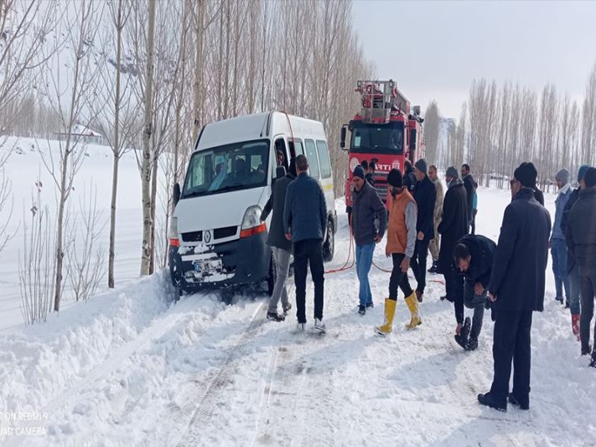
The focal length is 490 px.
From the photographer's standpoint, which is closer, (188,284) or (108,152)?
(188,284)

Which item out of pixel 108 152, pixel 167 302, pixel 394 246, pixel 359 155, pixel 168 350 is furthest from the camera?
pixel 108 152

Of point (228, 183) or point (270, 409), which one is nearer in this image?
point (270, 409)

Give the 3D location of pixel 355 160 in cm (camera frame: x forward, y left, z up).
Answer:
(1559, -180, 199)

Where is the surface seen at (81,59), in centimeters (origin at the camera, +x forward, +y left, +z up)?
(717, 320, 242)

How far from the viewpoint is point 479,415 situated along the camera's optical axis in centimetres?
425

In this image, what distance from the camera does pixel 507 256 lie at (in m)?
4.36

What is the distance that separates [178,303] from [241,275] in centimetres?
100

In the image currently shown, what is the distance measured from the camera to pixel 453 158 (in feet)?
264

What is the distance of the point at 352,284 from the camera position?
8807 millimetres

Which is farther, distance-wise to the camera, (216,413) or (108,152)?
(108,152)

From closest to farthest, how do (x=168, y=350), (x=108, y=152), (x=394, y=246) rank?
(x=168, y=350), (x=394, y=246), (x=108, y=152)

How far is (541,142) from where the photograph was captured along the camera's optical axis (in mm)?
57146

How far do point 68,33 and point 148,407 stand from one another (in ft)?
18.4

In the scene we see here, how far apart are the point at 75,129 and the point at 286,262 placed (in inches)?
156

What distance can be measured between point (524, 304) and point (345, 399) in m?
1.78

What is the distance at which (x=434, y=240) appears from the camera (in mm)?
10073

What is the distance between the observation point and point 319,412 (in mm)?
4144

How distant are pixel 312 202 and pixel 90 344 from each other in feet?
9.77

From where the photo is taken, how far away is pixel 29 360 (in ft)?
14.3

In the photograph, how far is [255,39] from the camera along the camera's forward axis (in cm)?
1718

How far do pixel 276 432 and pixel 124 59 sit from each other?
8232mm

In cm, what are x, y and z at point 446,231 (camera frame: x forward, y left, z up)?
(716, -214, -12)
